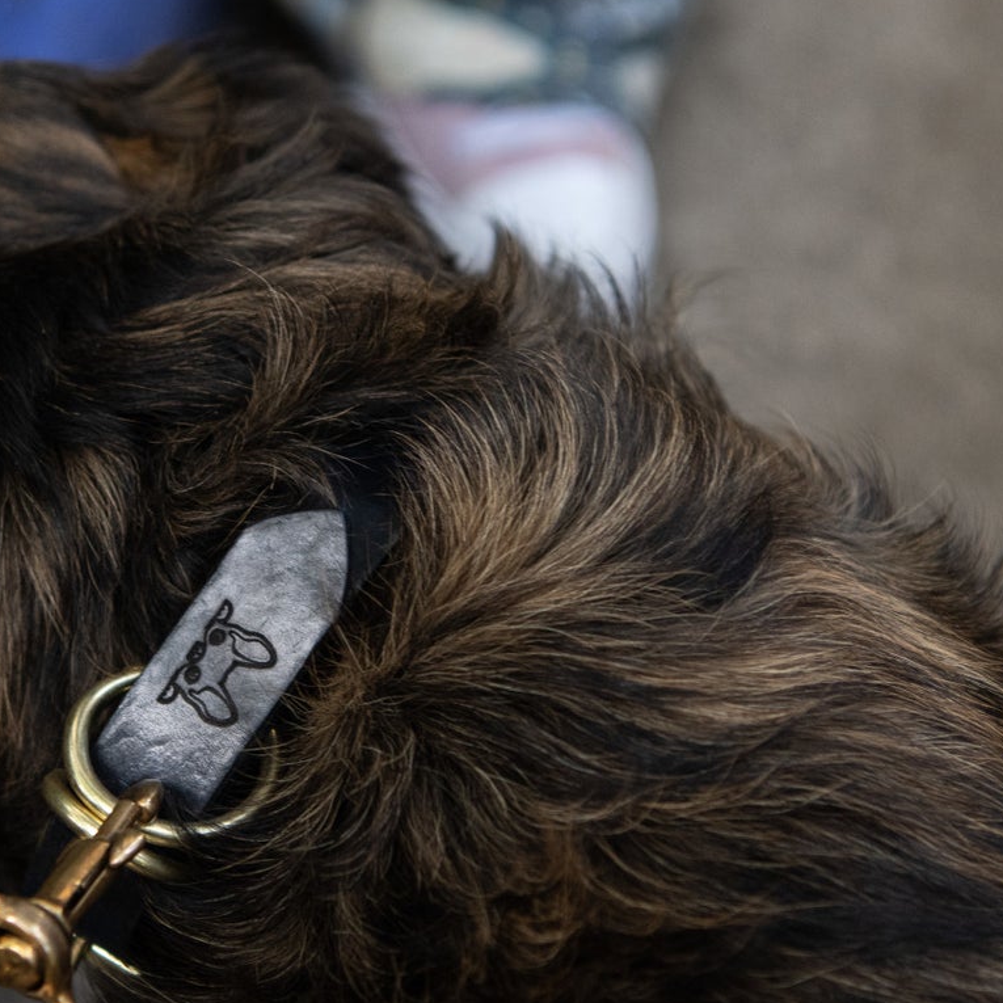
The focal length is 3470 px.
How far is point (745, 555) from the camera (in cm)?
65.1
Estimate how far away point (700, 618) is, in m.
0.641
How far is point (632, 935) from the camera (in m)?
0.614
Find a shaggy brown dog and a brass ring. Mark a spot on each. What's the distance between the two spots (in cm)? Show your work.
Shaggy brown dog: pixel (523, 791), depth: about 62.0 cm
Brass ring: pixel (105, 796), depth: about 61.8 cm
Difference across the image: about 7.5 cm
Depth difference = 62.0 - 61.8 = 0.2 cm
Distance = sqrt(difference across the image^2 + depth difference^2) = sqrt(7.5^2 + 0.2^2) = 7.5 cm
